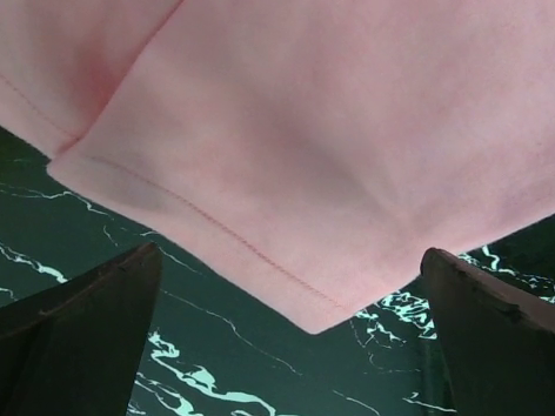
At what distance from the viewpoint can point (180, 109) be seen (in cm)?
14.5

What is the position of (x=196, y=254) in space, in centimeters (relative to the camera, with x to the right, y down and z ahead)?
(-3.1, 1.8, 18.2)

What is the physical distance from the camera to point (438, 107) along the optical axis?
0.445ft

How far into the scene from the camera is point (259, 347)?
0.24 m

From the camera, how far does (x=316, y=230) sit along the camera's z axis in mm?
172

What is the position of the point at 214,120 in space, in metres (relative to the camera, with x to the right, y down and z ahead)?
(-0.020, -0.028, 0.148)

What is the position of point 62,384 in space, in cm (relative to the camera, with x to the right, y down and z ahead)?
(-4.1, 3.4, 9.1)

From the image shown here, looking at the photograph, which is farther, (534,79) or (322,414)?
(322,414)

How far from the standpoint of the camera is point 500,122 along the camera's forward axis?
13.5cm

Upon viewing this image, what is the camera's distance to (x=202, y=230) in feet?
0.57

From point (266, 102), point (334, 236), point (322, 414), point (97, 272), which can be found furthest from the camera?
point (322, 414)

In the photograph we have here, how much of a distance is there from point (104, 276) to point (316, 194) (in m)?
0.08

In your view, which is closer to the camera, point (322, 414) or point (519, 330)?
point (519, 330)

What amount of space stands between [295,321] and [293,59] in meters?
0.12

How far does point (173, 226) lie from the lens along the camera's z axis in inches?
6.83

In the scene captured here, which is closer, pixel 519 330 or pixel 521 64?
pixel 519 330

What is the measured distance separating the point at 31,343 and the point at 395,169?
10.8cm

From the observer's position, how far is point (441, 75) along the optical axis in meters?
0.13

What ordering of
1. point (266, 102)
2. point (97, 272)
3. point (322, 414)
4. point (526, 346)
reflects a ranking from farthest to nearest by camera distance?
point (322, 414) → point (266, 102) → point (97, 272) → point (526, 346)

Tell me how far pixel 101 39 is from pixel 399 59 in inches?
3.47

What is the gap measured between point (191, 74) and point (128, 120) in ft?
0.09

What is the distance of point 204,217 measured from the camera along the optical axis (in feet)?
0.56
